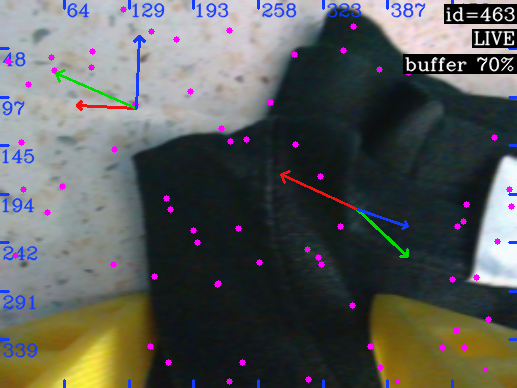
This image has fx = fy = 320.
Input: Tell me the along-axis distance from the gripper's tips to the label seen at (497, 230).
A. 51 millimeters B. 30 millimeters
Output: B
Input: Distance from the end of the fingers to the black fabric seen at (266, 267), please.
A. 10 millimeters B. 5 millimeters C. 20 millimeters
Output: C
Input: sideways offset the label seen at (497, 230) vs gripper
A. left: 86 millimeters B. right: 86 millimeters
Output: B
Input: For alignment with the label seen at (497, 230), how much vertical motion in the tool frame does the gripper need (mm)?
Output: up: 8 millimeters
